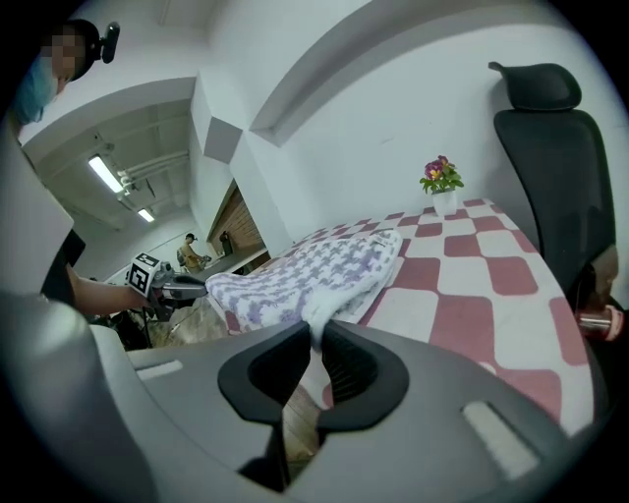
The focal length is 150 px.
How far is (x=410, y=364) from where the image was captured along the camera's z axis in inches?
1.85

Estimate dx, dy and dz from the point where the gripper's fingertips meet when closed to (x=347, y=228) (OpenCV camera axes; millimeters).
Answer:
(146, -145, 536)

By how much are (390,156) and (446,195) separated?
0.932 ft

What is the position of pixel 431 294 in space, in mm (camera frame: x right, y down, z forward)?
(149, 58, 158)

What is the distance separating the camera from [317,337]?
0.321ft

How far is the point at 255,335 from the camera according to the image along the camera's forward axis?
0.249 ft

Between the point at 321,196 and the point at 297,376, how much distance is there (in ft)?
2.625

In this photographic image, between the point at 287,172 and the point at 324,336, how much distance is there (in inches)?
37.02

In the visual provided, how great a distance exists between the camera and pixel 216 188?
5.130 feet

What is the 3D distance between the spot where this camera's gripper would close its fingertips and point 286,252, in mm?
577

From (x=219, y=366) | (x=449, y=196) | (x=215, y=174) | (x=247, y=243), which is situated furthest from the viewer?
(x=247, y=243)

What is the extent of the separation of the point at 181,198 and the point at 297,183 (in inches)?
210.42

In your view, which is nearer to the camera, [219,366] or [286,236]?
[219,366]

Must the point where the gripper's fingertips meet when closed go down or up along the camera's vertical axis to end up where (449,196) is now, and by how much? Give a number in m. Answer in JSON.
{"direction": "up", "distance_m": 0.188}

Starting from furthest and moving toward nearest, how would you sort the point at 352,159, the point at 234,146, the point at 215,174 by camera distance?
the point at 215,174
the point at 234,146
the point at 352,159

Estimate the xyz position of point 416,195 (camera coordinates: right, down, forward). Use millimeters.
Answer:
(383, -207, 485)

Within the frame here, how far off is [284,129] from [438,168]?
80.7cm

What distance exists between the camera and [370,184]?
0.586 m

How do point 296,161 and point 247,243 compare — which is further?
point 247,243

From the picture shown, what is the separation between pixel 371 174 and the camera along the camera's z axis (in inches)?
22.01

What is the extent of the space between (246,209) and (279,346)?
1814 mm

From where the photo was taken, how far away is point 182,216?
400.4cm

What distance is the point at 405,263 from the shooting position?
24.1 cm

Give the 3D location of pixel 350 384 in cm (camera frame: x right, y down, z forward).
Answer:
(2.1, 8.2, 6.9)

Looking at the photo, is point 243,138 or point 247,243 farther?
point 247,243

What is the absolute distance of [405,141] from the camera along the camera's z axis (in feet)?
1.366

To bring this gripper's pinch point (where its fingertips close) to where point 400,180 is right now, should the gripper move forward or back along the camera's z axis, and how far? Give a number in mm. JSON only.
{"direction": "forward", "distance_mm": 392}
